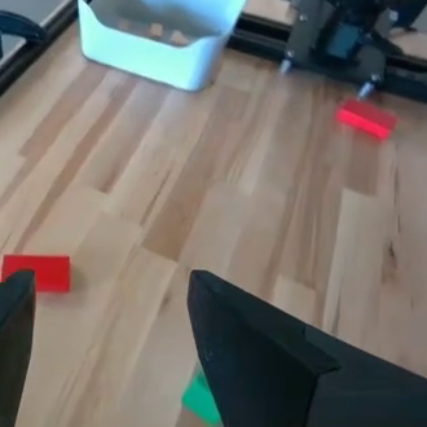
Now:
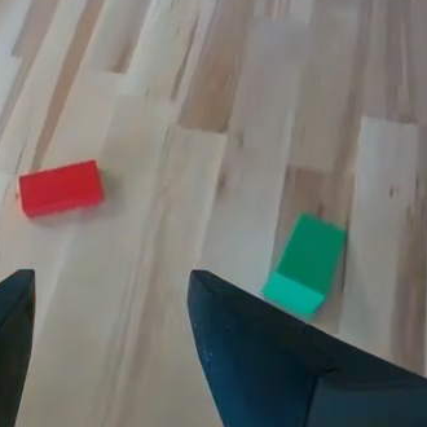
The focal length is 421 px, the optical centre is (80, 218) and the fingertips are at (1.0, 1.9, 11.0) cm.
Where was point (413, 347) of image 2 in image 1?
out of view
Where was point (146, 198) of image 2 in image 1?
[104, 300]
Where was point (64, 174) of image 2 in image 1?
[41, 261]
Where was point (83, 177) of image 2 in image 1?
[56, 268]
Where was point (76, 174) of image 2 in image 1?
[52, 264]
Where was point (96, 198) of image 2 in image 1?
[63, 288]
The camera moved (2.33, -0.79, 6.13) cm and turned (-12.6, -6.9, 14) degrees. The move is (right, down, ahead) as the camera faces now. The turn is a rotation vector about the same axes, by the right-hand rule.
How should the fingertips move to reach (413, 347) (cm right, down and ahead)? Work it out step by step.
In image 1: out of view, so can't triangulate
Estimated depth ≈ 24.0 cm
Right of the camera ≈ 19.3 cm
Down from the camera ≈ 7.5 cm
From the fingertips = (right, down, depth) - fingertips = (19.3, 7.5, 24.0) - (1.0, 1.9, 11.0) = (18.3, 5.6, 13.0) cm
Is that point where the fingertips would close? no
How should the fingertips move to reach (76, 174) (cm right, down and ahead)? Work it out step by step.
In image 1: (52, 264)
Lens distortion: small
Without the rotation = (52, 264) rotated by (12.6, 6.9, -14) degrees = (103, 171)
Shift in x = 103 - 76 = 27 px
Pixels from centre = 103 - 80 = 23 px
Depth = (focal length · move right - pixels from centre · move ahead) / shift = (421 · 2.33 - 23 · 6.13) / 27 = (980.93 - 140.99) / 27 = 839.94 / 27 = 31.1 cm
Right of the camera = (x - centre x) · depth / focal length = (76 - 80) · 31.1 / 421 = -0.3 cm
Down from the camera = (y - centre y) · depth / focal length = (174 - 218) · 31.1 / 421 = -3.3 cm
From the fingertips = (right, down, depth) - fingertips = (-0.3, -3.3, 31.1) - (1.0, 1.9, 11.0) = (-1.3, -5.2, 20.1) cm
Is that point where the fingertips would close? no
